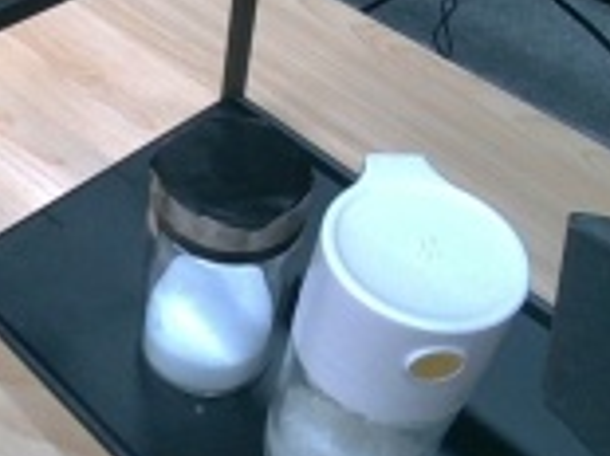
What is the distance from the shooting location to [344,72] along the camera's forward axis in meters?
0.547

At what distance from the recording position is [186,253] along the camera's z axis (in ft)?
0.975

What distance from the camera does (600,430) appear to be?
97mm

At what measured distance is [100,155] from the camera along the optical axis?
1.514 ft

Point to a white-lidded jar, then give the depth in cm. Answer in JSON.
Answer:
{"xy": [391, 332], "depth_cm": 24.1}

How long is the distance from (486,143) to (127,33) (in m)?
0.230

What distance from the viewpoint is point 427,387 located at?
255 millimetres

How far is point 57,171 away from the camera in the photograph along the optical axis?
0.448 metres

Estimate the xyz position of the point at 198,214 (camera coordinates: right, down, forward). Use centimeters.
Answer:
(-3.6, -0.5, 28.3)

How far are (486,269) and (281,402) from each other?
91mm

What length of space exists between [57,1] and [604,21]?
65.91 inches

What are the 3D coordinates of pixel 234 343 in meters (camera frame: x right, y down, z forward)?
(-0.029, 0.046, 0.339)

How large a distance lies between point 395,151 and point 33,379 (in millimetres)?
246

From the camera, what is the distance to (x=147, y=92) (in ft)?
1.655

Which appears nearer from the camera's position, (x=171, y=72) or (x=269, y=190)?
(x=269, y=190)

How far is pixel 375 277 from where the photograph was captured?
24.6cm

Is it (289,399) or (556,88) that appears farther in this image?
(556,88)

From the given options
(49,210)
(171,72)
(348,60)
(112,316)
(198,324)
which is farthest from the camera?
(348,60)

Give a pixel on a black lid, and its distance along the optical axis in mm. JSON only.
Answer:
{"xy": [218, 253], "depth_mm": 293}
